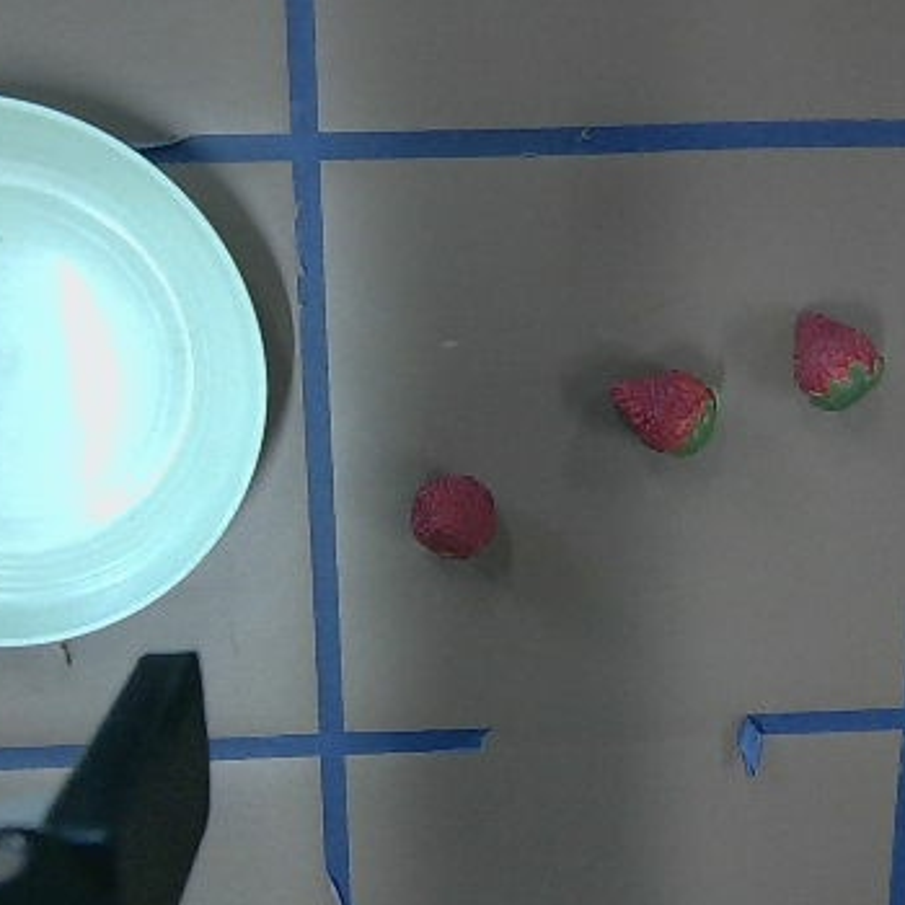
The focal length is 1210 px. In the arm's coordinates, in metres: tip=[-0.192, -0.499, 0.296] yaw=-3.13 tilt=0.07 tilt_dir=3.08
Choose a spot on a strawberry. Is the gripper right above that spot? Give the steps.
Strawberry: pixel (668, 409)
Where the gripper would land: (472, 324)
Error right in the picture ≈ 0.069 m
Error up in the picture ≈ -0.029 m
Picture right, in the arm's axes = (cos(yaw), sin(yaw)) = (cos(-3.13), sin(-3.13)) = (-1.000, -0.012)
Picture up, in the arm's axes = (-sin(yaw), cos(yaw)) = (0.012, -1.000)
Move = error right * picture right + error up * picture up = 0.069 * (-1.000, -0.012) + (-0.029) * (0.012, -1.000) = (-0.069, 0.028) m
New position = tip + move = (-0.192, -0.499) + (-0.069, 0.028) = (-0.261, -0.471) m
Length of the move = sqrt((-0.069)^2 + 0.028^2) = 0.074 m
Lined up (within 0.02 m)? 0.074 >= 0.02, so no
